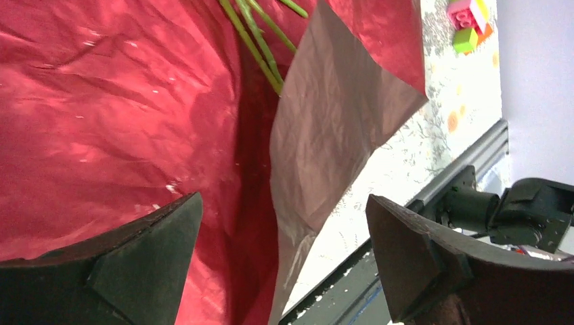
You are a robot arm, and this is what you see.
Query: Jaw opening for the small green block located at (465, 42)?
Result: 35mm.
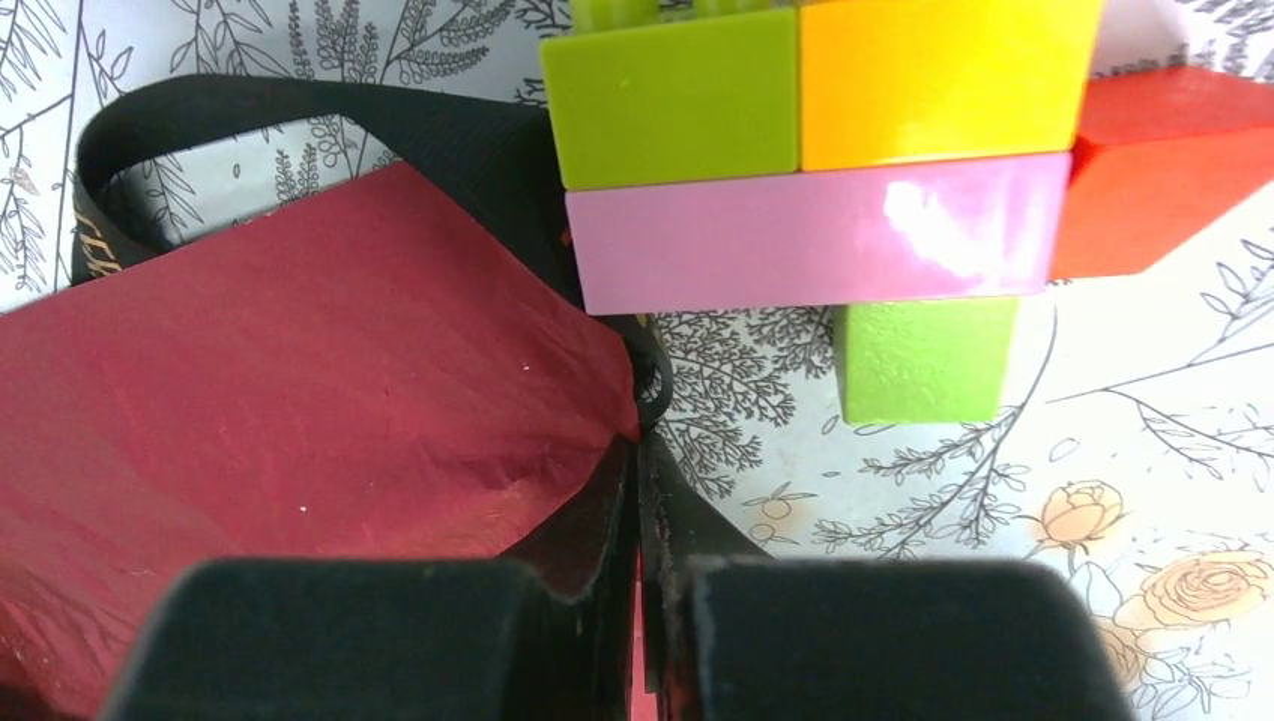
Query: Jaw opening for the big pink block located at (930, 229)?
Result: 18mm.
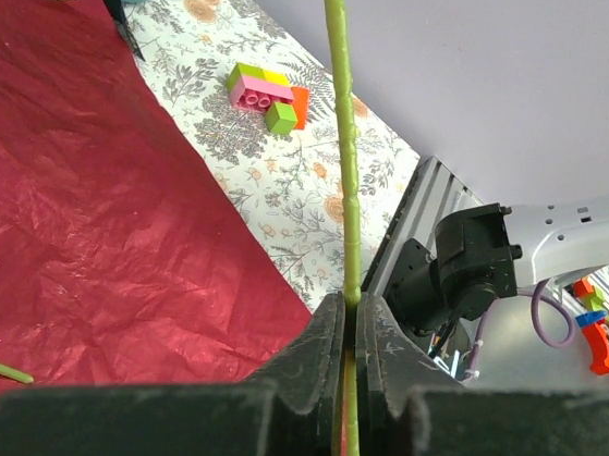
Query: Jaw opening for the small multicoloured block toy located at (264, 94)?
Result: 52mm.
